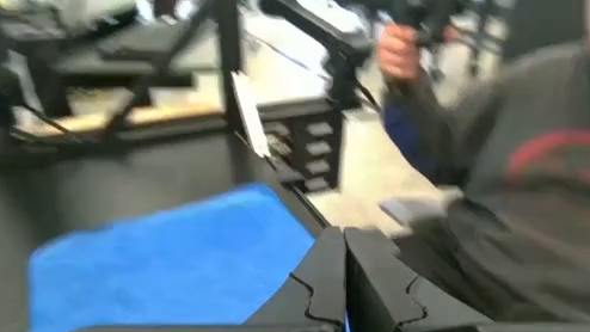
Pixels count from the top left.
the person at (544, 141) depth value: 62.8 centimetres
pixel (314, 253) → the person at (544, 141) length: 68.3 centimetres
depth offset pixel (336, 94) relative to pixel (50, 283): 41.1 centimetres
